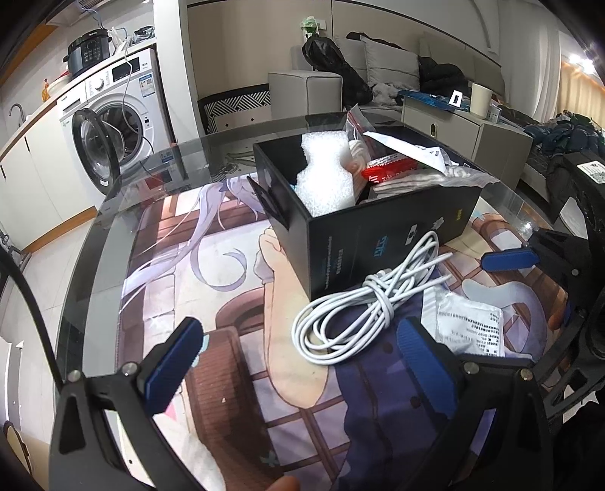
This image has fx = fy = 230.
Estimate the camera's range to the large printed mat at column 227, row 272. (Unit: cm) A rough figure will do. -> about 18 centimetres
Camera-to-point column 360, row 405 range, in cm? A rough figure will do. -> about 11 centimetres
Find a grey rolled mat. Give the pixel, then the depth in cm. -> not found
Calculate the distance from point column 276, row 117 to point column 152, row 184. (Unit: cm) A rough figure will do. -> about 143 centimetres
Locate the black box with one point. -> column 378, row 234
